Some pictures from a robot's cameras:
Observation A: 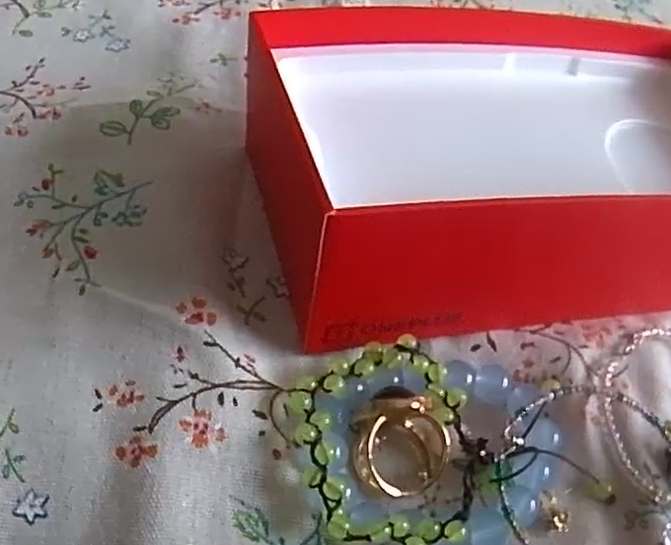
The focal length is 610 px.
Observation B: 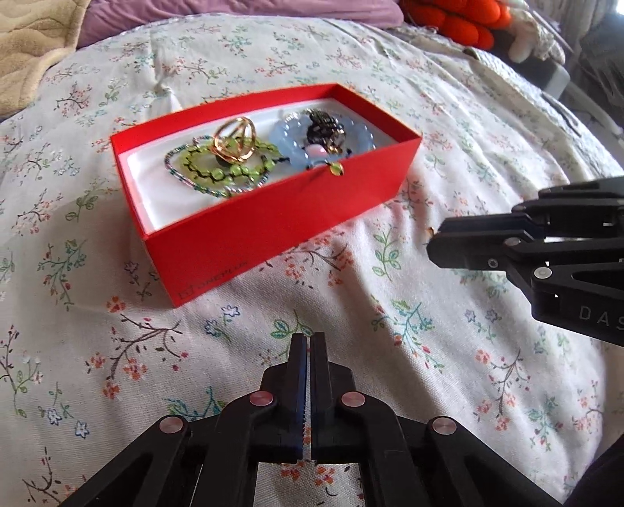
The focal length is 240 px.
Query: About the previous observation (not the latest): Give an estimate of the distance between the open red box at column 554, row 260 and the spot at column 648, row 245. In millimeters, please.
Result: 33
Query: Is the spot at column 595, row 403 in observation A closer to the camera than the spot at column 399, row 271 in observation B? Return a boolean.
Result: False
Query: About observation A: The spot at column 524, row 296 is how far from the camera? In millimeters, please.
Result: 208
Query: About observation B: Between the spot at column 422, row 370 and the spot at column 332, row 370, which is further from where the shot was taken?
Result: spot at column 422, row 370
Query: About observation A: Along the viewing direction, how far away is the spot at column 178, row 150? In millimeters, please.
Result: 244
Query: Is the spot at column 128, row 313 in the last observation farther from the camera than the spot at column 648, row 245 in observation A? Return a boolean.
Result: False
